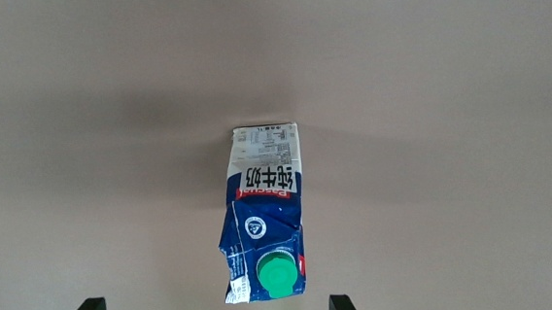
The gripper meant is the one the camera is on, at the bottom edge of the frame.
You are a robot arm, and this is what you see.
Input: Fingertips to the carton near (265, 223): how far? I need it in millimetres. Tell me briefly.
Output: Distance from the fingertips to the carton near (265, 223): 138 millimetres.
